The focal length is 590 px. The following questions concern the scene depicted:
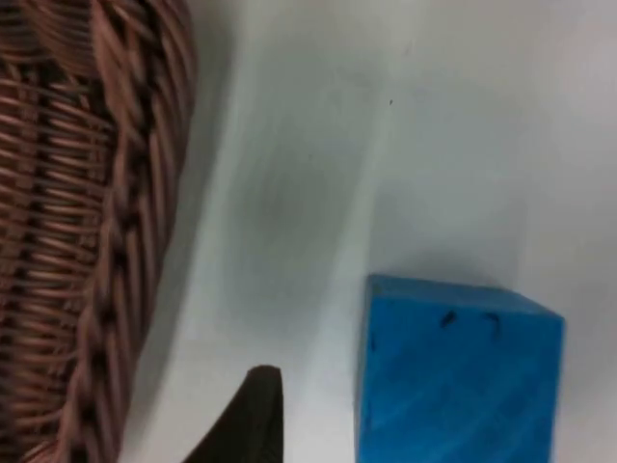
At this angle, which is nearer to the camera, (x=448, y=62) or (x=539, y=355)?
(x=539, y=355)

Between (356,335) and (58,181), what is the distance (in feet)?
0.36

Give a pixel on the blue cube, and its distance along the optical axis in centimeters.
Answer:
[453, 377], 14.6 centimeters

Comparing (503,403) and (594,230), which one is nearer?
(503,403)

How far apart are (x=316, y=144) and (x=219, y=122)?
0.03 meters

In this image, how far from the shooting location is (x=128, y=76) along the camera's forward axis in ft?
0.44

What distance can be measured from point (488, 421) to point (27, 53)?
16.9 cm

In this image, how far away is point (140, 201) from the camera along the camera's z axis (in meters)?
0.14

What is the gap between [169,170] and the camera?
0.14 meters

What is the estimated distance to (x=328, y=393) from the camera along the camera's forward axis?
0.649 ft

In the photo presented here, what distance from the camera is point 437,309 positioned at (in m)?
0.15

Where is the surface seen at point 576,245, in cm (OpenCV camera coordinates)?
(8.7, -0.1, 19.2)

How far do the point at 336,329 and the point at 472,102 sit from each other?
87 mm

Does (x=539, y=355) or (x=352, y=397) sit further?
(x=352, y=397)

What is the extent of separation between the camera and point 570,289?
7.56 inches

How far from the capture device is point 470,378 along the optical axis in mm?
146

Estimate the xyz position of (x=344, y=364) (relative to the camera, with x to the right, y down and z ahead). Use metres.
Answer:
(0.013, 0.039, 0.197)

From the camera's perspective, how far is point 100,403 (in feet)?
0.45
